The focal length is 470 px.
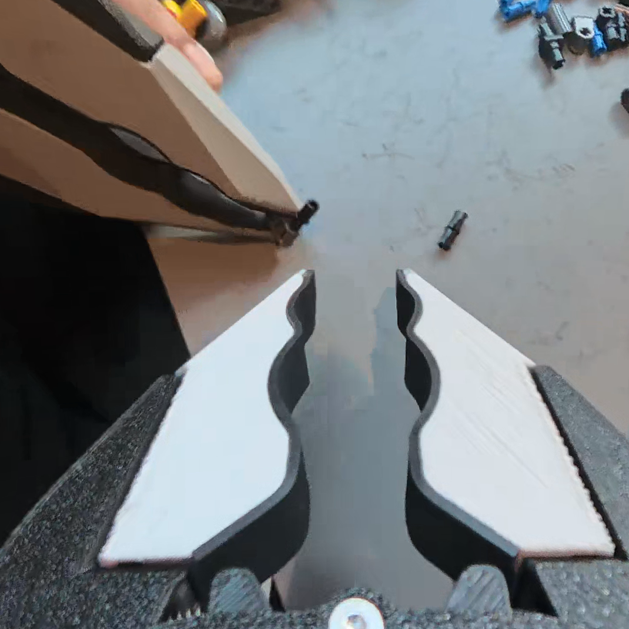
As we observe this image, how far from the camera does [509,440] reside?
0.251 feet

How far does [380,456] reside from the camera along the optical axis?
154 millimetres

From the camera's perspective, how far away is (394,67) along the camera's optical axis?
0.673ft

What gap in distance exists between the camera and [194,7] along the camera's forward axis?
0.196 metres

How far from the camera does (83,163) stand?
0.155 metres

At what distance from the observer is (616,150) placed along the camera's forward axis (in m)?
0.182

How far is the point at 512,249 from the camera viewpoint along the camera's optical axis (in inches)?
6.81

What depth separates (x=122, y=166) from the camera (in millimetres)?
161

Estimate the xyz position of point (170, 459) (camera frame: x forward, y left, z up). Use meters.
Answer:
(0.078, 0.022, -0.023)

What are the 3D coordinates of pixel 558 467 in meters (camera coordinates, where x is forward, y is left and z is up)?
(0.071, -0.039, -0.024)

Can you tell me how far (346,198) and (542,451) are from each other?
134mm

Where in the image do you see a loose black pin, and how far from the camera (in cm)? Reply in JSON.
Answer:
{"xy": [452, 229], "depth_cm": 17.2}
